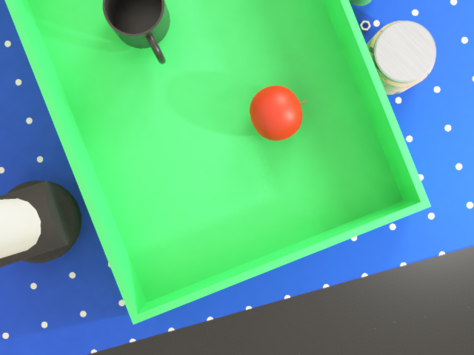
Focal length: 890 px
Question: Measure the straight-line distance from pixel column 369, row 282 to pixel column 320, row 7. Give it in m. Use a full sentence.
Answer: The 3D distance between pixel column 369, row 282 and pixel column 320, row 7 comes to 0.84 m.

Question: What depth does the camera see the jar seen at column 402, row 55 at? Give it in m. Use a full sentence.
Answer: The distance between the camera and the jar seen at column 402, row 55 comes out to 1.11 m.

Question: Compute the depth of the mug seen at column 138, row 22 in camera coordinates. Give it in m. Use a full sentence.
Answer: Along the camera's viewing axis, the mug seen at column 138, row 22 is 1.22 m out.

Question: I'm trying to figure out if pixel column 320, row 7 or pixel column 369, row 282 is closer to the camera. Which? Use a full sentence.
Answer: Pixel column 320, row 7 and pixel column 369, row 282 differ in depth, and the closer of them is pixel column 320, row 7.

Question: Any idea how far the jar seen at column 402, row 55 is from the mug seen at column 138, row 22? Give it in m. Use a full sentence.
Answer: Taking depth into account, the jar seen at column 402, row 55 and the mug seen at column 138, row 22 are 0.37 m apart.

